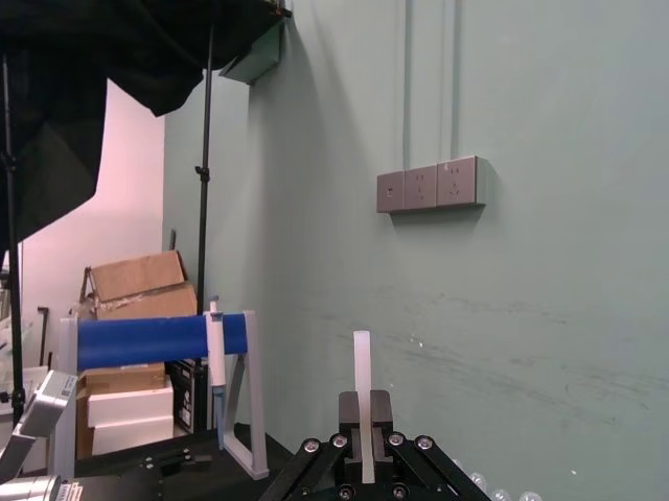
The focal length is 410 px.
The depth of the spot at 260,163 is 1476mm.
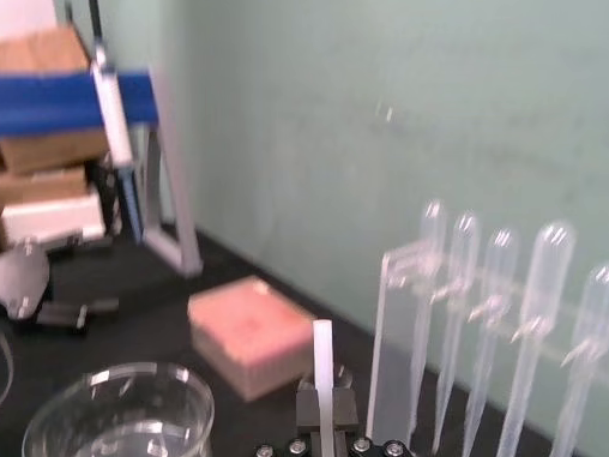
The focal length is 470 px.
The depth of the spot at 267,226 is 1156mm.
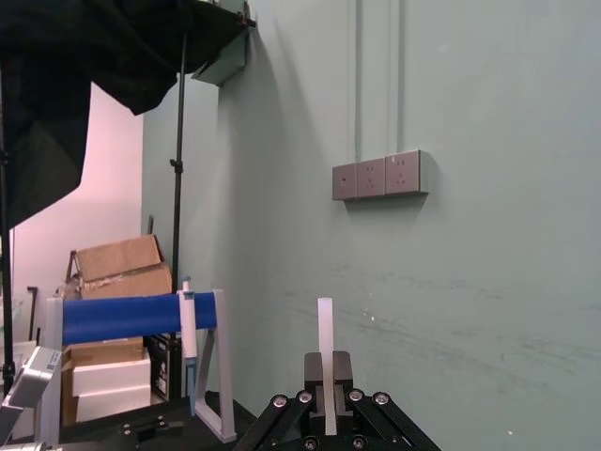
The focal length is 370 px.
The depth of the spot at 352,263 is 938mm.
